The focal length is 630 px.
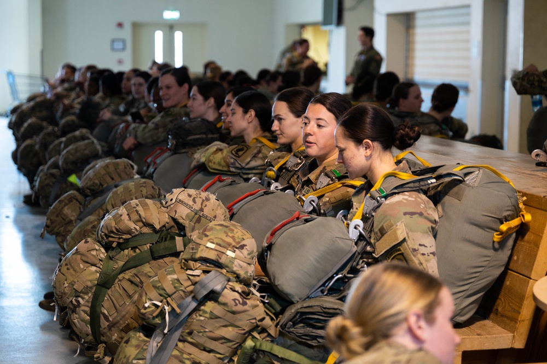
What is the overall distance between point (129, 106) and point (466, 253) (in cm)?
592

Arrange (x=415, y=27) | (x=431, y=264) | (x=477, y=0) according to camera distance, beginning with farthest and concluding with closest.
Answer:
(x=415, y=27)
(x=477, y=0)
(x=431, y=264)

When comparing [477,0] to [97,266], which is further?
[477,0]

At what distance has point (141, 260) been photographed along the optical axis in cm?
265

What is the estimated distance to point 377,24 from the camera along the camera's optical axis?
10.4 m

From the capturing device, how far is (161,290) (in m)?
2.24

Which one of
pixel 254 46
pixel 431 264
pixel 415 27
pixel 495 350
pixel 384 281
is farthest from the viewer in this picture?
pixel 254 46

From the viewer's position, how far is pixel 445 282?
7.63ft

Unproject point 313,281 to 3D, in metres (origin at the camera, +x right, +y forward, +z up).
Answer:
(0.14, 2.22, -0.35)

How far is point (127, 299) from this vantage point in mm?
2666

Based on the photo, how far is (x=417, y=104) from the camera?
547 cm

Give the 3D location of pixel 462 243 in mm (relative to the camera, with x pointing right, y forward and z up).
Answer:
(682, 2283, -223)

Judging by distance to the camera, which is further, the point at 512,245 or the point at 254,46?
the point at 254,46

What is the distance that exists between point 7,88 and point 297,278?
17181 mm

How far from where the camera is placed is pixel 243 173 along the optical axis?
3811mm

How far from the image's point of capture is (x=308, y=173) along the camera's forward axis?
10.7 feet

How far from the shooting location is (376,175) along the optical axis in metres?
2.46

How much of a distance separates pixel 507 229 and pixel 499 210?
76 mm

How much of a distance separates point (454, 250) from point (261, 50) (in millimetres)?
15911

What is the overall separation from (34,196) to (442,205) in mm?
5093

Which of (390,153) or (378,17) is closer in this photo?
(390,153)

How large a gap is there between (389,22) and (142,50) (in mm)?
9673

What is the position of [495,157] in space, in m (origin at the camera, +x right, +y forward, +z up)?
(1.10, 3.14, 0.12)
